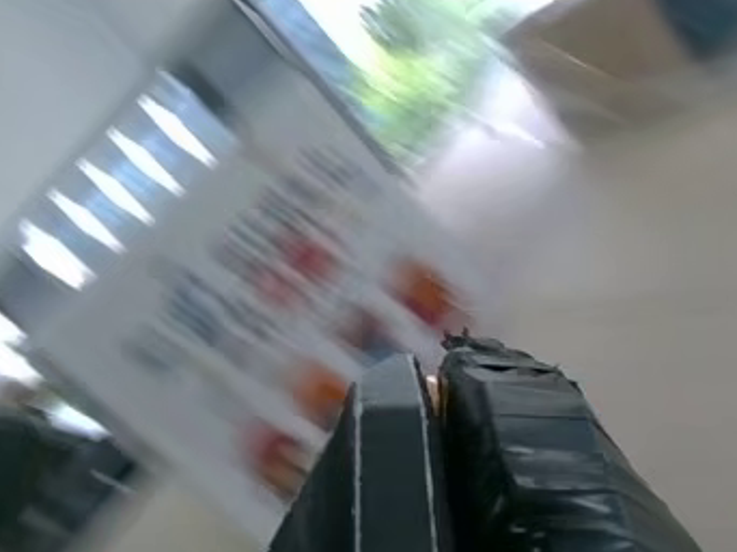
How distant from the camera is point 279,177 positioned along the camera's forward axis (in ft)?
1.198

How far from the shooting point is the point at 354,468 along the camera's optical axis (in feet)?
0.221

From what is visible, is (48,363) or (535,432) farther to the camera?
(48,363)

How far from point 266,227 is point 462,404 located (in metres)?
0.287

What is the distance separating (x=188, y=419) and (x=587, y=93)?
0.893 feet

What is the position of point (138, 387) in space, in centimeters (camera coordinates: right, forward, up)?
(-9.0, 33.0, -4.4)

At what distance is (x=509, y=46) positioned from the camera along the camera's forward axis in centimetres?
48.3

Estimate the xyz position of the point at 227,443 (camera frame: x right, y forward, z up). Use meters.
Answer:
(-0.057, 0.339, -0.068)

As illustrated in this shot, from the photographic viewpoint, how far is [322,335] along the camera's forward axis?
362 mm

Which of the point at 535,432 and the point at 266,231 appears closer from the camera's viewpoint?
the point at 535,432

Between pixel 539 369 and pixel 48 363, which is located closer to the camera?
pixel 539 369

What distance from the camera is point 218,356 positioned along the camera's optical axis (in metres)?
0.344

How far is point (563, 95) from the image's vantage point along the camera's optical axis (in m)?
0.474

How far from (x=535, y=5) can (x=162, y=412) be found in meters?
0.287

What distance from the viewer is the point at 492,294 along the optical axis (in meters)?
0.402

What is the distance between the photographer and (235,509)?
0.337 meters

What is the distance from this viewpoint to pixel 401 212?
38.6cm

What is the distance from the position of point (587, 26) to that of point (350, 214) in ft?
0.535

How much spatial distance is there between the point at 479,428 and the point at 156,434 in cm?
27.8

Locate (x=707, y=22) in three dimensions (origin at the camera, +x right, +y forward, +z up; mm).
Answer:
(150, 383, 112)

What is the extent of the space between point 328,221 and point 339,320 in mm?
43
